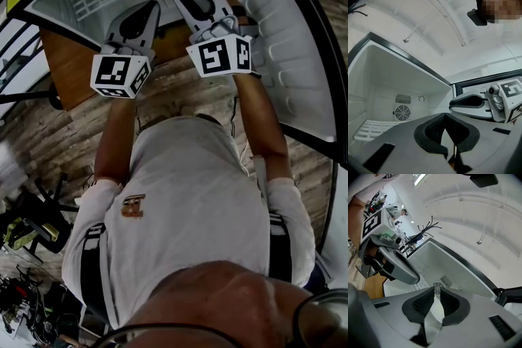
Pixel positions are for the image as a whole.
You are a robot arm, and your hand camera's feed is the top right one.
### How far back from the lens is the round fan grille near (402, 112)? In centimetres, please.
27.7 centimetres.

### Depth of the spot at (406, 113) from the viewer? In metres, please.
0.290 metres.

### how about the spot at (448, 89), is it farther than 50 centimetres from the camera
No.

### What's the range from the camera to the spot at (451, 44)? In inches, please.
88.7 inches.

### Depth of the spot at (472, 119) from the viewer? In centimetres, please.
6.1 centimetres.

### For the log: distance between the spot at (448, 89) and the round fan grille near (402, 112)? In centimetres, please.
30.5 centimetres.

